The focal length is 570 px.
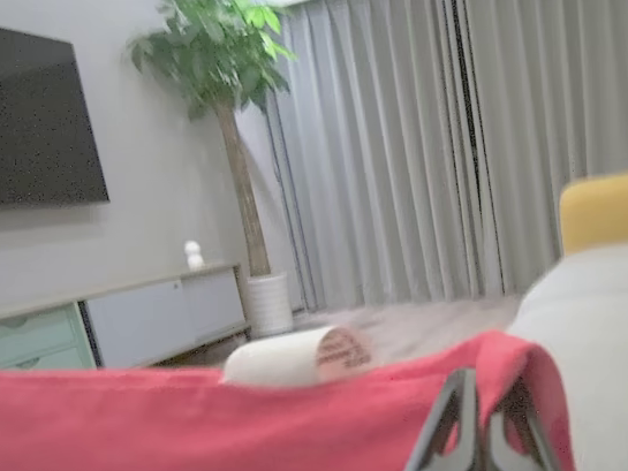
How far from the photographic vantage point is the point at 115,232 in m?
3.169

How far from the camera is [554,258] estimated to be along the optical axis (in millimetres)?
3445

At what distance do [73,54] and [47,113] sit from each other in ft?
1.125

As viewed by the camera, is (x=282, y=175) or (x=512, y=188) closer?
(x=512, y=188)

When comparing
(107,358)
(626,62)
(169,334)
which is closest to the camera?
(107,358)

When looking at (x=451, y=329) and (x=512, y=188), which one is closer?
(x=451, y=329)

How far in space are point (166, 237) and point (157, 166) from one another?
38.3 centimetres

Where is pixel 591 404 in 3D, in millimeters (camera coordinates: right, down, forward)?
(350, 213, 654)

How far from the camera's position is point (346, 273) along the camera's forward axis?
13.818 ft

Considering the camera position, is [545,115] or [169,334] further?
[545,115]

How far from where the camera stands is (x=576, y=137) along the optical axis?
3.335m

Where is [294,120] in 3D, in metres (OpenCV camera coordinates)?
(-0.107, -0.782, 4.308)

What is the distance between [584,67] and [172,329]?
269.8 cm

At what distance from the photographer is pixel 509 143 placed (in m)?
3.553

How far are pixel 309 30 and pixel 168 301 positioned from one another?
2.222m

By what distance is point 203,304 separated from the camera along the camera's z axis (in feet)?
10.042

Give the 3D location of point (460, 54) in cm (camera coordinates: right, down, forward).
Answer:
(91.1, -113.6, 367.7)

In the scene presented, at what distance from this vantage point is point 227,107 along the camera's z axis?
370.0 centimetres

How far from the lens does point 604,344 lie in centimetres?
89.0

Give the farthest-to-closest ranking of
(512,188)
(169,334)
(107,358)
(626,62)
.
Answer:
1. (512,188)
2. (626,62)
3. (169,334)
4. (107,358)

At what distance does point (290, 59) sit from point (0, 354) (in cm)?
241.7

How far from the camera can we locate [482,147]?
364.7cm

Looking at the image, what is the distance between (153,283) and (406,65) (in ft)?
6.972
